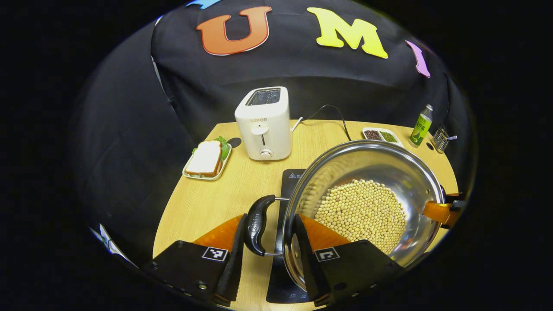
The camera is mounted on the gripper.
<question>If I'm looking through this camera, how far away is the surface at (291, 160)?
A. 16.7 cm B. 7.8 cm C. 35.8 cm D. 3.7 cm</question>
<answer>C.</answer>
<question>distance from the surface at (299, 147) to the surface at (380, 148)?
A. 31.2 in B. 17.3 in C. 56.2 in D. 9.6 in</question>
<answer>D.</answer>
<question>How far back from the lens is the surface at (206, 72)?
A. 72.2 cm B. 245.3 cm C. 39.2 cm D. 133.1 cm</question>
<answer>C.</answer>
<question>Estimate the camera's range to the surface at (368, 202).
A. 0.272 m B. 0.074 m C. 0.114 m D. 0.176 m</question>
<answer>D.</answer>
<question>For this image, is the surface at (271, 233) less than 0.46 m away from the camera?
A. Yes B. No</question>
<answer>A.</answer>
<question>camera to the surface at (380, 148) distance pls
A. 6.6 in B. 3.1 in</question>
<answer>A.</answer>
